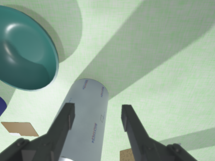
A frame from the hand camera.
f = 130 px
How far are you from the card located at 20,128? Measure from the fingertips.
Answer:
about 0.291 m
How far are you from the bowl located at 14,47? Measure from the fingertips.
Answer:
about 0.158 m
